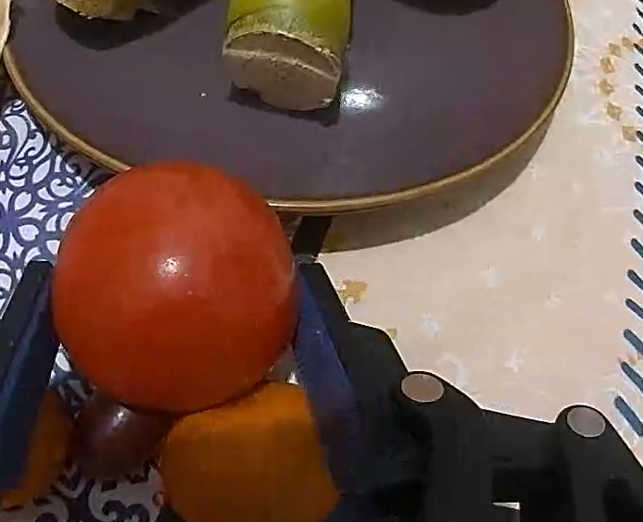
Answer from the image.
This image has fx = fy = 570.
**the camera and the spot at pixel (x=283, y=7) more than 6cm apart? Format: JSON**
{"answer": true}

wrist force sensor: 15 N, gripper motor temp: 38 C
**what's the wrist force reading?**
15 N

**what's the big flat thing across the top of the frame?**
a plate

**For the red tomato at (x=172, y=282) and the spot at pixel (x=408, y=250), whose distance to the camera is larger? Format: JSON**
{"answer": "spot at pixel (x=408, y=250)"}

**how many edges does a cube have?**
12

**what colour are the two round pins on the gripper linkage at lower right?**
silver-grey

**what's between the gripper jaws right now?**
a red tomato

